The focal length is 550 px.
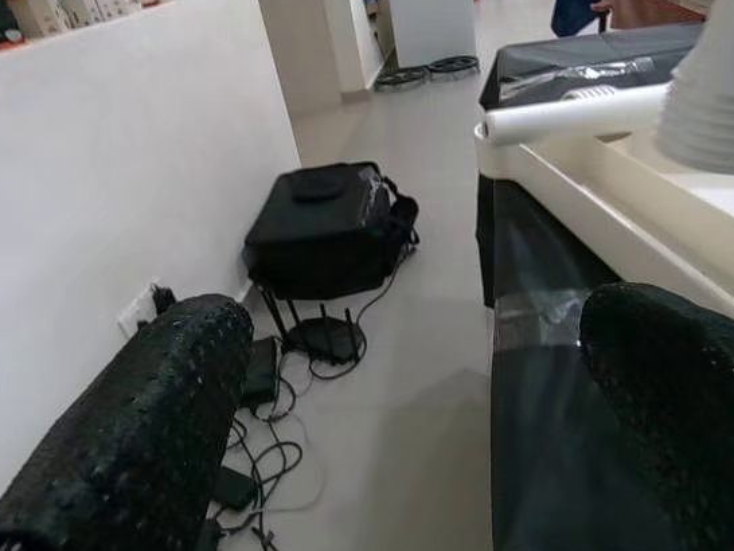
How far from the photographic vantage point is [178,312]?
0.285ft

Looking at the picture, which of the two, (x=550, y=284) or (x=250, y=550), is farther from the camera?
(x=250, y=550)

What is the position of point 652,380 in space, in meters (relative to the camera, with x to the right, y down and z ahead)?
(0.043, 0.016, 0.079)

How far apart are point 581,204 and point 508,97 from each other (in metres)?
0.317

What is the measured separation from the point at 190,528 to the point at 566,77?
0.646 m

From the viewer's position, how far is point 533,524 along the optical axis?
198 millimetres

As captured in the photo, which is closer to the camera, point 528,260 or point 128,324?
point 528,260

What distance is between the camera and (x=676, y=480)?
7.2 cm

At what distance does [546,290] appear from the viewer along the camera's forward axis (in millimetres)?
301

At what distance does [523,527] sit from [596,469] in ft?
0.113

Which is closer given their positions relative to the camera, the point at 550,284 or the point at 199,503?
the point at 199,503

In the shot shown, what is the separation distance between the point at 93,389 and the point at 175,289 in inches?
46.75

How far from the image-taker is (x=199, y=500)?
74 mm

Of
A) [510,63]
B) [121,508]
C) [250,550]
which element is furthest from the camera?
[250,550]

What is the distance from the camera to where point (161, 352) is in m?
0.076

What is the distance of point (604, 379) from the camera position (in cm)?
9.4

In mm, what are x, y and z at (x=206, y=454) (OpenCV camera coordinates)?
(-22, 25, 76)

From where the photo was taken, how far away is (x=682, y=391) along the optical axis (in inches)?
2.89

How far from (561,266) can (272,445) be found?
95.0 cm

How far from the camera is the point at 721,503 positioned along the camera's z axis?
65 millimetres

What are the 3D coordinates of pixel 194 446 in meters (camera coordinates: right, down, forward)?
(-0.023, 0.023, 0.073)

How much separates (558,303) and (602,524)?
0.127m

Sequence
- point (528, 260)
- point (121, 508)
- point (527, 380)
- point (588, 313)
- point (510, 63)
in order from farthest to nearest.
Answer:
point (510, 63) → point (528, 260) → point (527, 380) → point (588, 313) → point (121, 508)
